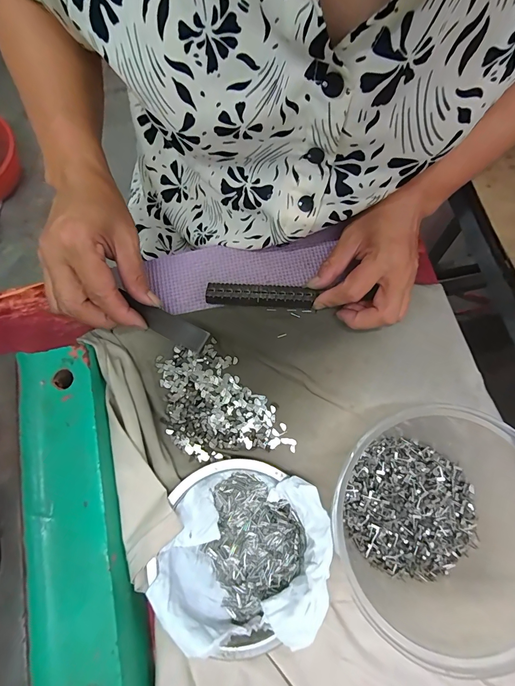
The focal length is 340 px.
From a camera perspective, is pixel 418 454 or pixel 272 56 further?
pixel 418 454

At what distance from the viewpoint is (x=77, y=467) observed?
0.762 feet

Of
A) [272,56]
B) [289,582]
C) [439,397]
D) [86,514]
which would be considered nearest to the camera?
[272,56]

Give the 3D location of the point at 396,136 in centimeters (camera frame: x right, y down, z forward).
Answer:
(8.6, -12.8, 20.9)

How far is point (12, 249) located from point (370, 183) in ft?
4.311

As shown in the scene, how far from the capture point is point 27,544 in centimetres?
21.1

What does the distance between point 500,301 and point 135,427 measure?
373 mm

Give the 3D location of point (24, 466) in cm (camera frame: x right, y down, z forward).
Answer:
(-15.5, 8.2, 22.4)

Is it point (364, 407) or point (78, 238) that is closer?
point (78, 238)

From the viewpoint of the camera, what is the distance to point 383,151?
221mm

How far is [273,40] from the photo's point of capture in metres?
0.183

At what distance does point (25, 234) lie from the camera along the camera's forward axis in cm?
119.8

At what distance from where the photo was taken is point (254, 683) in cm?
23.4

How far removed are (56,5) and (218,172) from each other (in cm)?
15.6

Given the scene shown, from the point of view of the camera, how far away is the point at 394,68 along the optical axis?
17.1cm

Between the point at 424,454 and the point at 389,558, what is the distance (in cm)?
8.3

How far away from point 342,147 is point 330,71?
0.046 m

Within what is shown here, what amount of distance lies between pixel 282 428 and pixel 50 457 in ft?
0.560

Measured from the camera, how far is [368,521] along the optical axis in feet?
0.847

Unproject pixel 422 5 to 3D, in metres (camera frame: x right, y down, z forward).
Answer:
(0.075, -0.154, 0.153)

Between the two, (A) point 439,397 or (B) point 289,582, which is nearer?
(B) point 289,582

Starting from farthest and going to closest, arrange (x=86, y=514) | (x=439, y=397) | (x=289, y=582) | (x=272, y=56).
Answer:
(x=439, y=397) → (x=289, y=582) → (x=86, y=514) → (x=272, y=56)

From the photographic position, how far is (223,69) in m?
0.197
